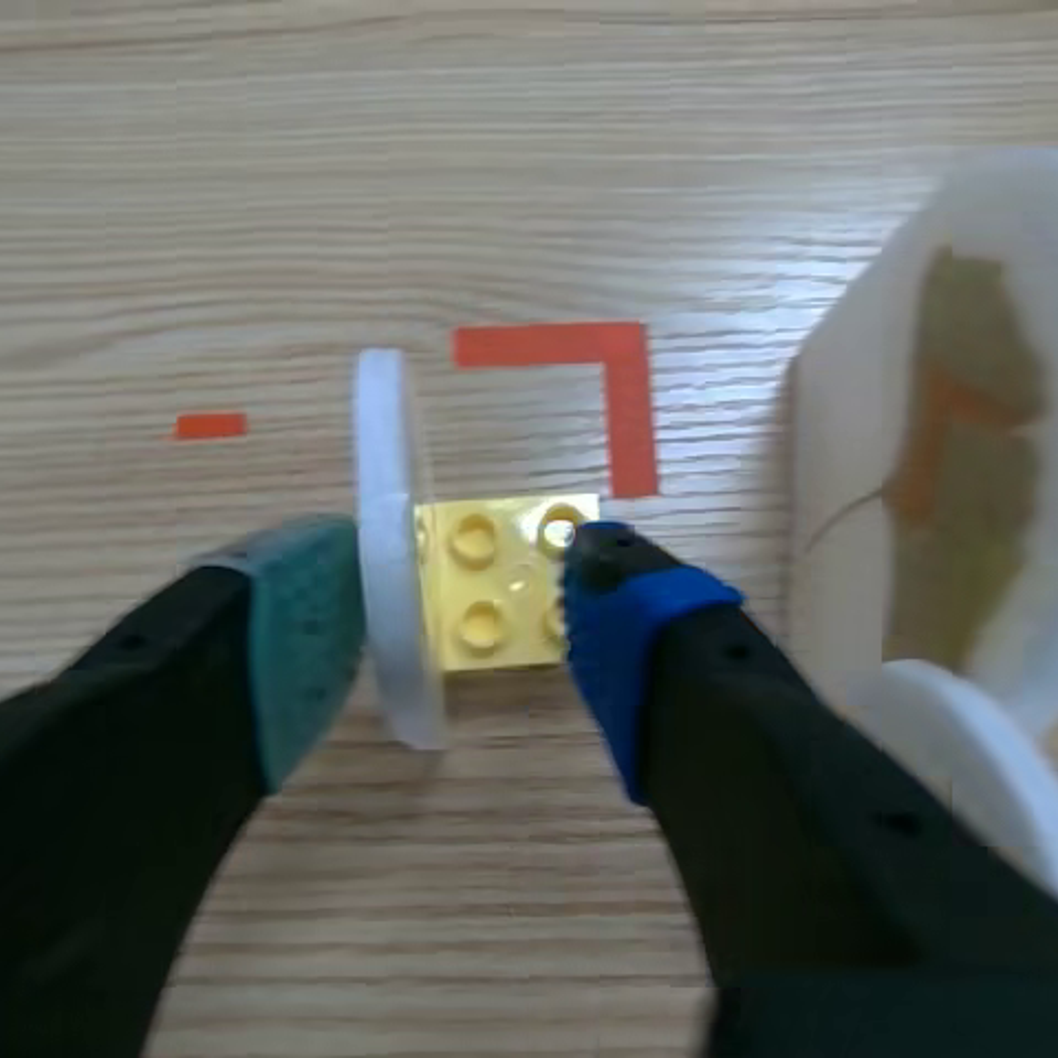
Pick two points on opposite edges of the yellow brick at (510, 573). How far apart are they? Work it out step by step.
Physical size ≈ 3.1 cm
Opposite edges: (505, 498), (518, 665)
Size in the image = sqrt((518 - 505)^2 + (665 - 498)^2) = 168 px
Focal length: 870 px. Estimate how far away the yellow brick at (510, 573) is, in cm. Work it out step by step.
Distance = focal length * physical size / size in the image = 870 * 3.1 / 168 = 16.1 cm
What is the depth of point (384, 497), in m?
0.124
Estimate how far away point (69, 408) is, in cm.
19.8
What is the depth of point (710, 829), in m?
0.082
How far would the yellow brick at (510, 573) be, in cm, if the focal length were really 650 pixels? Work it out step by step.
Distance = focal length * physical size / size in the image = 650 * 3.1 / 168 = 12.0 cm
